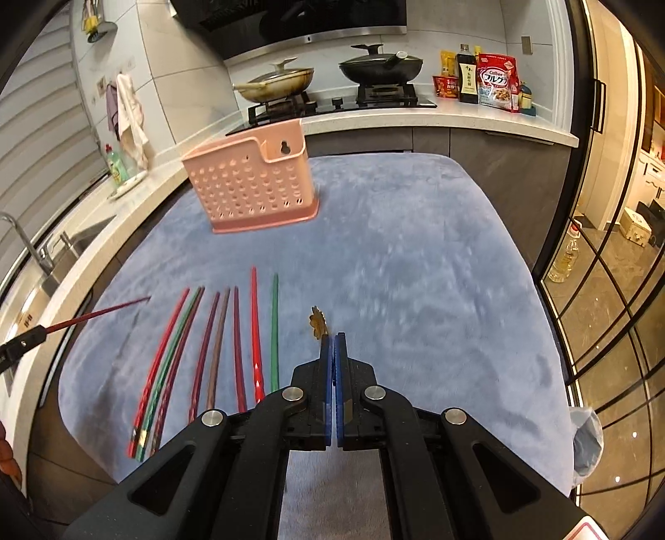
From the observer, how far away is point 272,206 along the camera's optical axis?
14.46 inches

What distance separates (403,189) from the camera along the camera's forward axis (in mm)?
409

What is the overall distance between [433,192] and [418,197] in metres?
0.031

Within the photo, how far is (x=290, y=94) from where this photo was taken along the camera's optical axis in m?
0.815

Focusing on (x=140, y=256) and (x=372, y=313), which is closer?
(x=372, y=313)

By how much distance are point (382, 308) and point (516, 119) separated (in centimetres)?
87.4

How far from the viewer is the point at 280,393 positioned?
0.079 metres

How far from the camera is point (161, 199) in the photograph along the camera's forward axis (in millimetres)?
561

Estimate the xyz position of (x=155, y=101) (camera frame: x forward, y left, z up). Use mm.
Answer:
(593, 644, 641)

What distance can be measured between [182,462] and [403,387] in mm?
184

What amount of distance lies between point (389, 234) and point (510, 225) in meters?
0.809

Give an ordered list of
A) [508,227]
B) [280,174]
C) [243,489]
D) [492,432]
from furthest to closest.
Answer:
1. [508,227]
2. [280,174]
3. [492,432]
4. [243,489]

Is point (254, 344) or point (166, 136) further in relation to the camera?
point (166, 136)

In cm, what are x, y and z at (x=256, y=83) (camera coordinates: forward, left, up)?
(69.9, 27.7, 70.2)

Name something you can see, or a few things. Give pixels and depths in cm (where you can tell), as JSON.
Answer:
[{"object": "pink perforated holder", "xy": [249, 187], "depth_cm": 33.9}, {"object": "gold flower-bowl spoon", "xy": [317, 323]}]

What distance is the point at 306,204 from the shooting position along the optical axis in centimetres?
37.0

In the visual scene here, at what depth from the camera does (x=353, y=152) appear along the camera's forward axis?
73.9 centimetres

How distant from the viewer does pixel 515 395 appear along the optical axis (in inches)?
6.60
